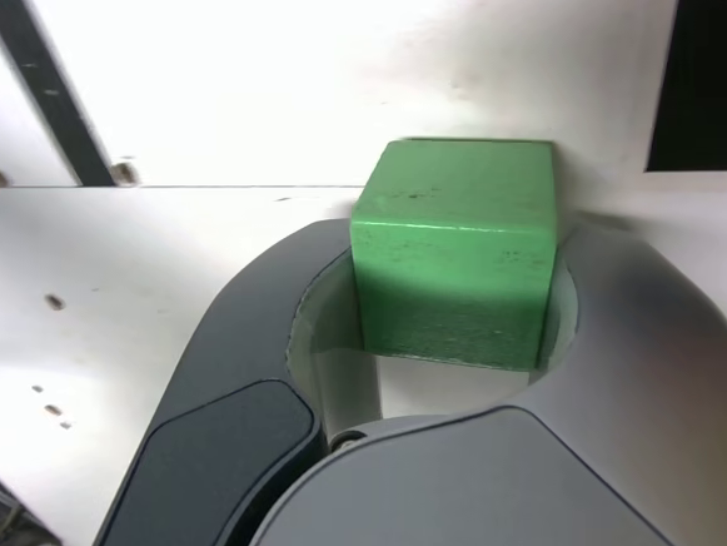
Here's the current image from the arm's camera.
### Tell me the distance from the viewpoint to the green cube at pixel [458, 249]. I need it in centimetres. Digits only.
10

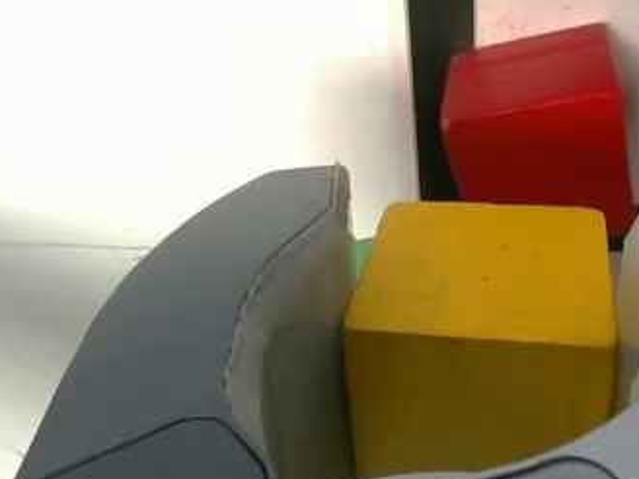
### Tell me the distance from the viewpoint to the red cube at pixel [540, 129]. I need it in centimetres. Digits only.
17

